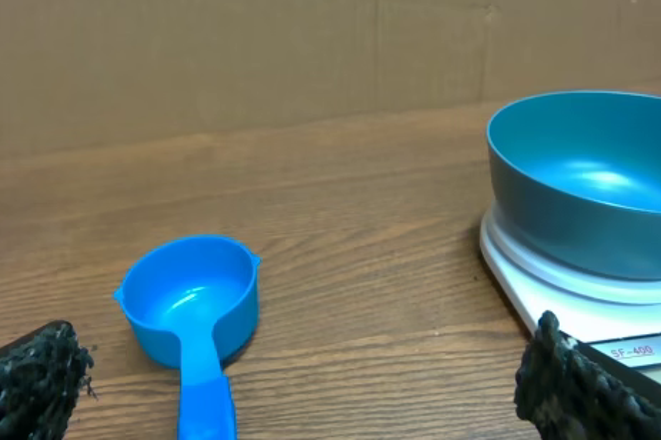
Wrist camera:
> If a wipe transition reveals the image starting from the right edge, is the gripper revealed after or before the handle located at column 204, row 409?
before
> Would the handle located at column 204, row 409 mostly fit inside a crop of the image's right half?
no
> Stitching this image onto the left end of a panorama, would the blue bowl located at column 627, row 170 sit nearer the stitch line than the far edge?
yes
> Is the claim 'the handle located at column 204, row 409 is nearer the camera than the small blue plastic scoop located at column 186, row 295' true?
yes
